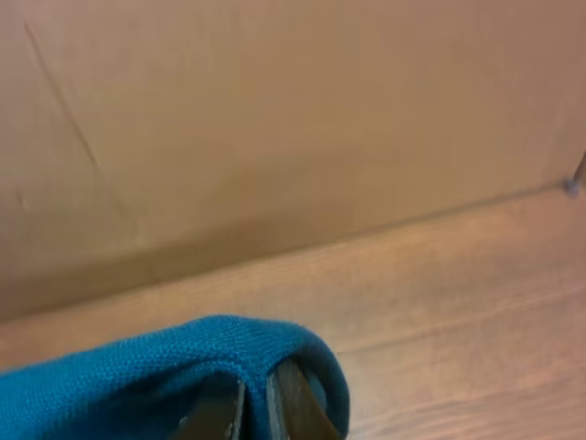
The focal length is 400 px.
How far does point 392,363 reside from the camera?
1.626 ft

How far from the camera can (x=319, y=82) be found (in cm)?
42.6

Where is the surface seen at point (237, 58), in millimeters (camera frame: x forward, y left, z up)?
(383, 55, 159)

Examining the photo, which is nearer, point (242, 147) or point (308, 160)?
point (242, 147)

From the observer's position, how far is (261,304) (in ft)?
1.837

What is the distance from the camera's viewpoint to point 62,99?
366 mm

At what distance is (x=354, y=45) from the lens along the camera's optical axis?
1.335 feet

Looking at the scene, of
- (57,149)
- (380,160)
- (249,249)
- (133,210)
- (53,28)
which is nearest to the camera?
(53,28)

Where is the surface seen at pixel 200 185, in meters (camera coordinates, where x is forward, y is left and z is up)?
(0.484, 0.115, 0.043)

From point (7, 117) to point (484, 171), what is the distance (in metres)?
0.601

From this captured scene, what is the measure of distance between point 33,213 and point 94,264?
11.7cm

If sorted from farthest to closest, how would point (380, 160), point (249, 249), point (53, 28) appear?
point (249, 249), point (380, 160), point (53, 28)

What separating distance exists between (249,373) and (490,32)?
47.7cm

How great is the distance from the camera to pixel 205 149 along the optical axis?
44.9cm

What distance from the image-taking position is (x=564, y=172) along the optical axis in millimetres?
639

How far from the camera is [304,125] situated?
45.9 centimetres

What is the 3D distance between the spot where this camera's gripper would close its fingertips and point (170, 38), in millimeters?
345

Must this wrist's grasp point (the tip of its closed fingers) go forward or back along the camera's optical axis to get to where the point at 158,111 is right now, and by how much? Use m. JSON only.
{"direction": "forward", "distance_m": 0.307}

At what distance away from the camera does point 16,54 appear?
0.328 m

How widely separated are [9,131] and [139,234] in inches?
7.78

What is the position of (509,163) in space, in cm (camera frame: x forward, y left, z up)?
(59.3, -30.7, 8.1)

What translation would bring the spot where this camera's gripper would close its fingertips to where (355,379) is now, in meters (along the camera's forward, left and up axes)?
(0.392, -0.084, -0.157)

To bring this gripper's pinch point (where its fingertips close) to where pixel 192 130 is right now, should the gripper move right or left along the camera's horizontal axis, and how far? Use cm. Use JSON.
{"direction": "left", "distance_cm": 10.2}

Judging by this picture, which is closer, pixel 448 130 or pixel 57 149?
pixel 57 149

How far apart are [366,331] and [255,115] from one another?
0.306 meters

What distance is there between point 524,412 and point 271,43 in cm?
47.1

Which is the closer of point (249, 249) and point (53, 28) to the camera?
point (53, 28)
